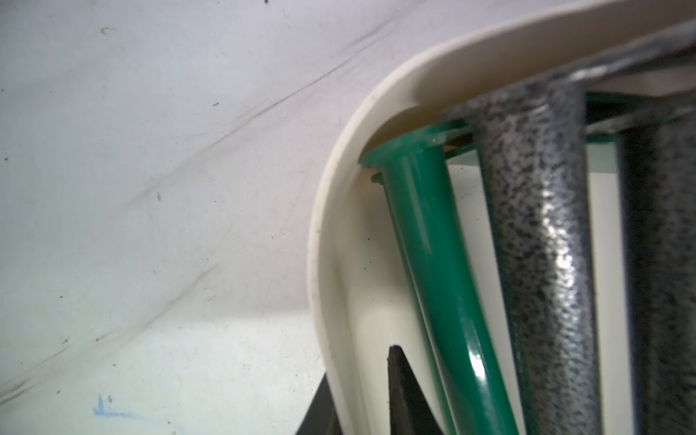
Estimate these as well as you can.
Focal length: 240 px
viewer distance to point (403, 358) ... 3.3 in.
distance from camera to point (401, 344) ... 5.2 in.
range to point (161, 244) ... 4.8 in.
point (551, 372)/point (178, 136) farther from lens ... Point (178, 136).
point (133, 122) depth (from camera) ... 4.7 in.
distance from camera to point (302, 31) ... 4.9 in.
